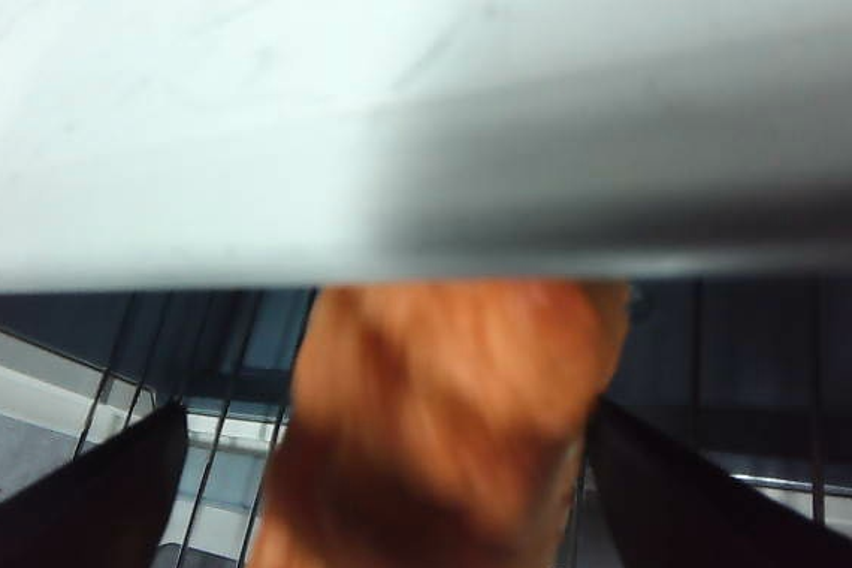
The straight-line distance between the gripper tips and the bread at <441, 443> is 0.031m.
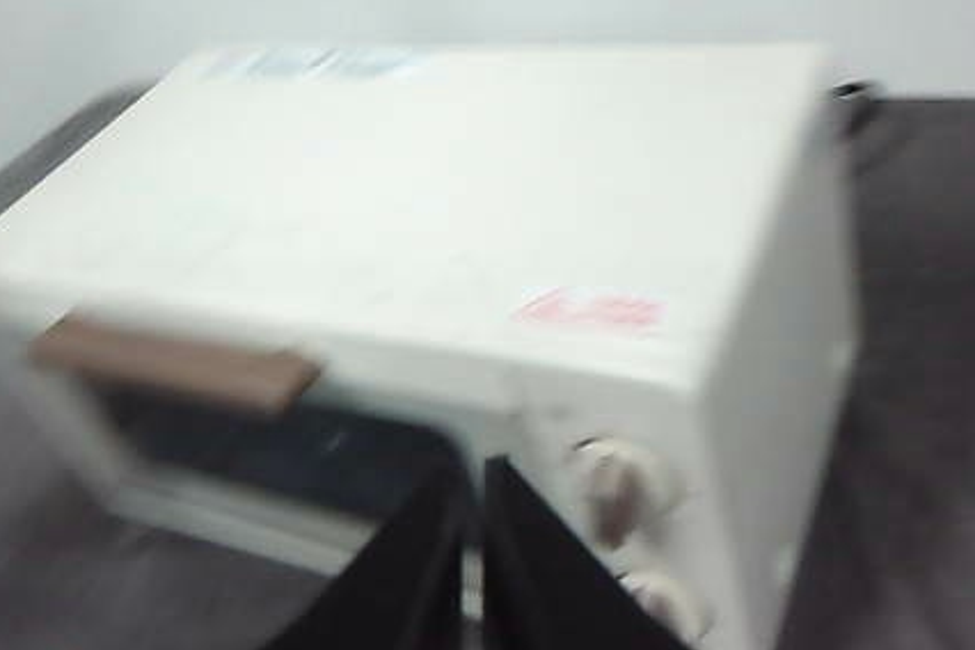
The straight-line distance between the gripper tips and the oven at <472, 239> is 0.266m.
